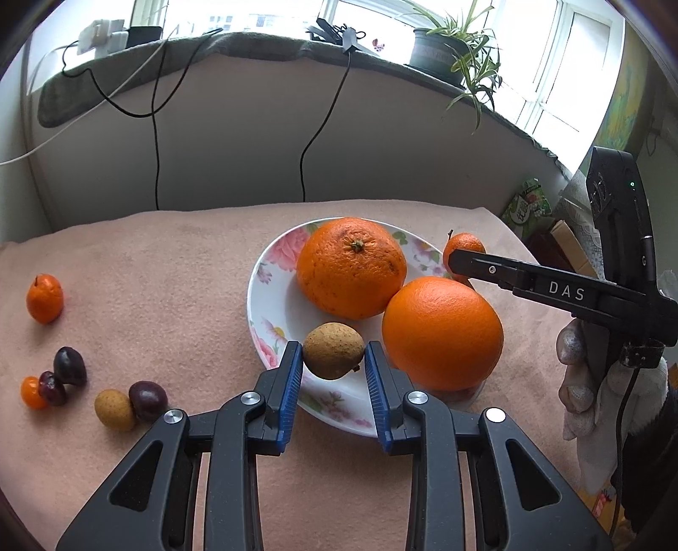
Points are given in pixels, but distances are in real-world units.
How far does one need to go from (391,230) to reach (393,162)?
0.282 metres

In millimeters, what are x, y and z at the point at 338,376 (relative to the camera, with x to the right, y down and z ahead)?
(2, 43, 113)

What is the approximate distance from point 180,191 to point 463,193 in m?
0.620

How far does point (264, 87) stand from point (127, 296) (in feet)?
1.003

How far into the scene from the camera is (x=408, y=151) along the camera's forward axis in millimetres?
433

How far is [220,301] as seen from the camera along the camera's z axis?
17.6cm

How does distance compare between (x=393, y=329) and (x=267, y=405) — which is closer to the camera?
(x=267, y=405)

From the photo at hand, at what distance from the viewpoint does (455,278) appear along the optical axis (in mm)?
191

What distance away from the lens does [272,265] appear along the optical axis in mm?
175

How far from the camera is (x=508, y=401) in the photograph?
0.538 ft

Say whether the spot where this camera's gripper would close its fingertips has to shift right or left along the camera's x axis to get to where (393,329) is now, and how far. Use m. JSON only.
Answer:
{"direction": "right", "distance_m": 0.033}

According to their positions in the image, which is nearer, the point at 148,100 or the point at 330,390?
the point at 330,390

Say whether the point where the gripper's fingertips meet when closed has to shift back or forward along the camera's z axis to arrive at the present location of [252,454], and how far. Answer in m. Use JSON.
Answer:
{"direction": "back", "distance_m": 0.068}

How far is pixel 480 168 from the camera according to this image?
0.527 m

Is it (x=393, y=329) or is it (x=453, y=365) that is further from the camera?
(x=393, y=329)

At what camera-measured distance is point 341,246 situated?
15.5 cm

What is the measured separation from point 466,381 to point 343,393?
69 mm

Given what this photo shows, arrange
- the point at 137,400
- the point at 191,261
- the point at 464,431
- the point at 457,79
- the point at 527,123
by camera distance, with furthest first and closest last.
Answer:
the point at 527,123, the point at 457,79, the point at 191,261, the point at 137,400, the point at 464,431

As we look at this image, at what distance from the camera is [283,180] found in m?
0.395

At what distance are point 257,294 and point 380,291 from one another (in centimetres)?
7.4

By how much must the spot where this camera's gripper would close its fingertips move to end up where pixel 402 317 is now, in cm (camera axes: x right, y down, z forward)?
(3.7, -1.6, 0.5)

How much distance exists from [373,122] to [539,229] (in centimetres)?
65.1

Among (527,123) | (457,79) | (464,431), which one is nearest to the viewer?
(464,431)

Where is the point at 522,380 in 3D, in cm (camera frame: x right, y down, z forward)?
(17.2, 9.0, 18.0)

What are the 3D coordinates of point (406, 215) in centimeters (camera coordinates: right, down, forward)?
(9.3, -8.6, 31.7)

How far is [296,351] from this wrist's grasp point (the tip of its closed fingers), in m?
0.025

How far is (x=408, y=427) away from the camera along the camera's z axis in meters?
0.068
